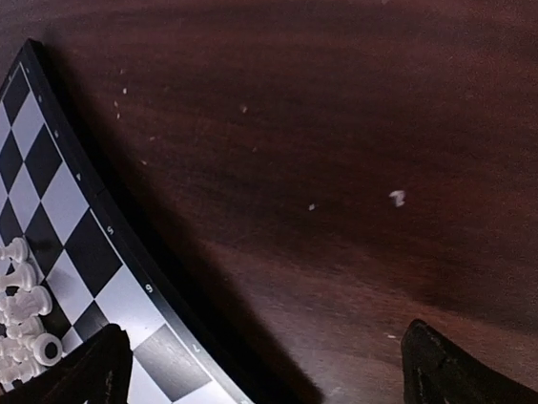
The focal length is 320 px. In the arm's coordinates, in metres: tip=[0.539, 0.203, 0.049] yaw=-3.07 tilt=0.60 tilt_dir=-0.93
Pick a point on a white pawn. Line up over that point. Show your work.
White pawn: pixel (18, 250)
Where the gripper would land: (291, 314)
Gap right in the image ≈ -0.162 m
Gap up in the image ≈ 0.015 m
Image right, in the arm's axes = (cos(yaw), sin(yaw)) = (cos(-3.07), sin(-3.07)) = (-0.997, -0.072)
Image up, in the arm's axes = (-sin(yaw), cos(yaw)) = (0.072, -0.997)
Move = gap right × image right + gap up × image up = -0.162 × (-0.997, -0.072) + 0.015 × (0.072, -0.997) = (0.163, -0.003) m
Goal = tip + move = (0.539, 0.203) + (0.163, -0.003) = (0.702, 0.200) m
Distance to move = √(0.163² + (-0.003)²) = 0.163 m
Lined up before the move (within 0.02 m)? 0.163 ≥ 0.02, so no
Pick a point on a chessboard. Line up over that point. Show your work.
Chessboard: pixel (35, 188)
Where the gripper would land: (291, 314)
Gap right in the image ≈ -0.145 m
Gap up in the image ≈ 0.052 m
Image right, in the arm's axes = (cos(yaw), sin(yaw)) = (cos(-3.07), sin(-3.07)) = (-0.997, -0.072)
Image up, in the arm's axes = (-sin(yaw), cos(yaw)) = (0.072, -0.997)
Move = gap right × image right + gap up × image up = -0.145 × (-0.997, -0.072) + 0.052 × (0.072, -0.997) = (0.148, -0.041) m
Goal = tip + move = (0.539, 0.203) + (0.148, -0.041) = (0.687, 0.162) m
Distance to move = √(0.148² + (-0.041)²) = 0.154 m
Lined up before the move (within 0.02 m)? 0.154 ≥ 0.02, so no
